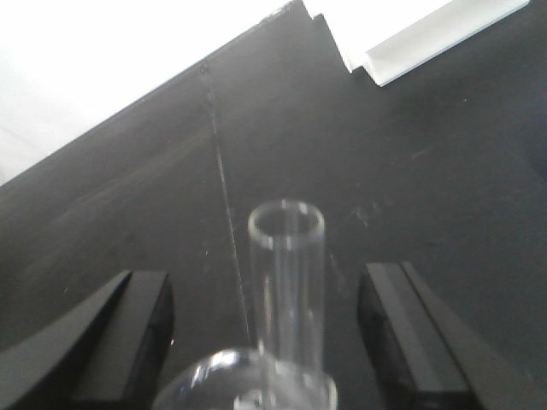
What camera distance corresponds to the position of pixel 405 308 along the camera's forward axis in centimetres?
9.1

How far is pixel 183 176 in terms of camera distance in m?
0.456

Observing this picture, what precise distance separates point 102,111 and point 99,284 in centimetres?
30.1

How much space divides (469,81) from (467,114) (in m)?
0.034

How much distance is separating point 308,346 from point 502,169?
0.532 feet

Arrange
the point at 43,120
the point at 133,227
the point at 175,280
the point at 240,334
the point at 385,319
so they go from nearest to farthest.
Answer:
the point at 385,319 → the point at 240,334 → the point at 175,280 → the point at 133,227 → the point at 43,120

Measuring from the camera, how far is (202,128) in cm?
50.3

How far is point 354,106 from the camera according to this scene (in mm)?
377

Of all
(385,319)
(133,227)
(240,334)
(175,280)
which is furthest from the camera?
(133,227)

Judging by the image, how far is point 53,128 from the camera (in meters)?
0.618

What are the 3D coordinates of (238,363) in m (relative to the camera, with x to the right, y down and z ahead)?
(-0.017, 0.097, 0.234)

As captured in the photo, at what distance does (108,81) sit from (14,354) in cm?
57.4

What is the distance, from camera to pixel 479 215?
0.253 meters

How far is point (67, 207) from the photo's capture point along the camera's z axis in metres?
0.550

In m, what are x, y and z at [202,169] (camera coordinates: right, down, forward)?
(-0.072, -0.020, 0.446)

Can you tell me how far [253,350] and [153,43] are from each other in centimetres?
44.7

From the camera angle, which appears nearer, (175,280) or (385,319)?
(385,319)

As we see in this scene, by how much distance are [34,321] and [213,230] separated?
0.220m

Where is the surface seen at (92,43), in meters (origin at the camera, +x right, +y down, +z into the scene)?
(-0.233, -0.190, 0.551)

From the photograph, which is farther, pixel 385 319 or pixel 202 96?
pixel 202 96

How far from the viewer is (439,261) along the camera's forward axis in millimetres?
248

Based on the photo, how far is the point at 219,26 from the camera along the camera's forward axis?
1.844 feet

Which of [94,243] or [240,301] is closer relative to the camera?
[240,301]
